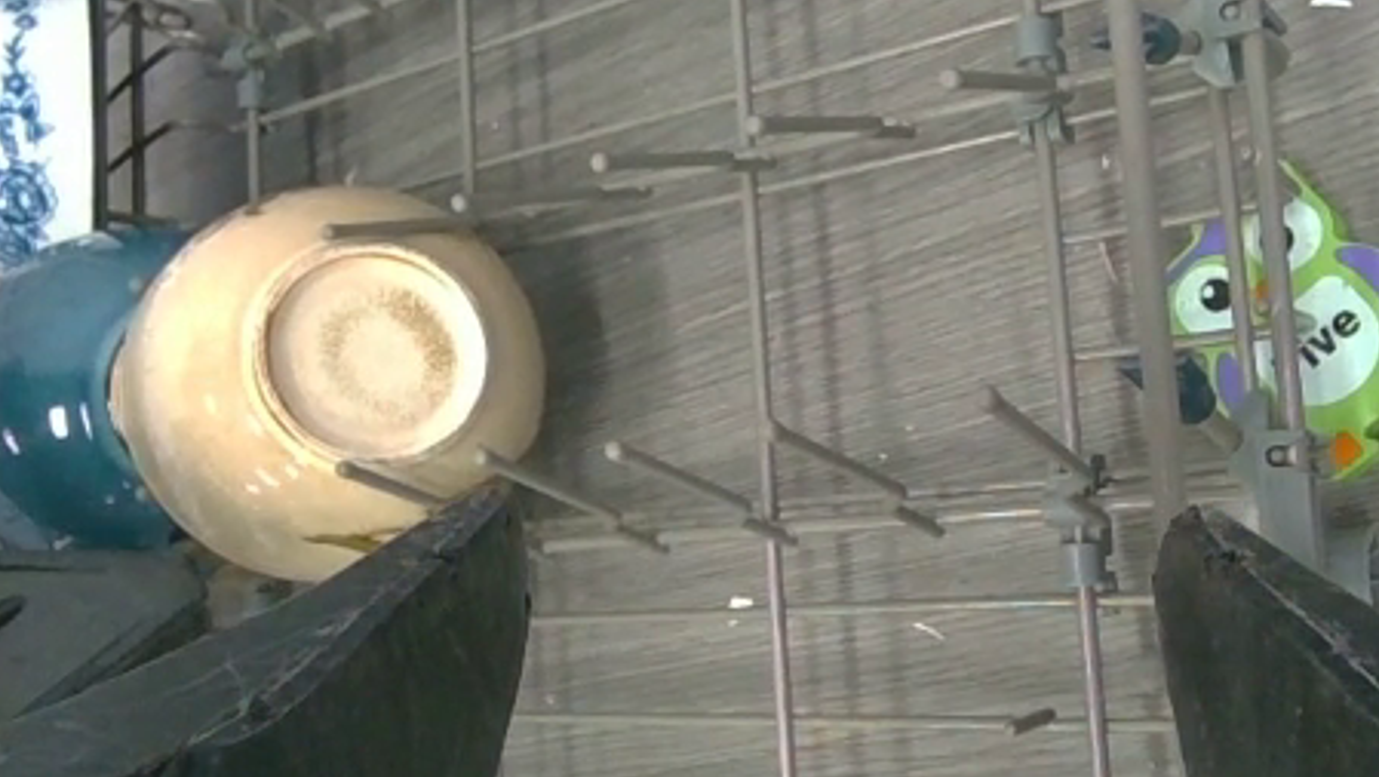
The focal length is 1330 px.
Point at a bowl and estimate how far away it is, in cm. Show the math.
Location: (324, 351)
Edge pixels: (146, 475), (499, 262)
Size in pixels = √((499 − 146)² + (475 − 262)²) = 412 px
Real size ≈ 11.0 cm
Depth = focal length × real size / size in pixels = 1330 × 11.0 / 412 = 35.5 cm
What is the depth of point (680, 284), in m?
0.424
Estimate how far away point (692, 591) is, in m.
0.413
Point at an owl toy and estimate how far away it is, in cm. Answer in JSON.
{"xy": [1374, 376], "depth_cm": 29.8}
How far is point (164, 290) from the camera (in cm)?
35.2
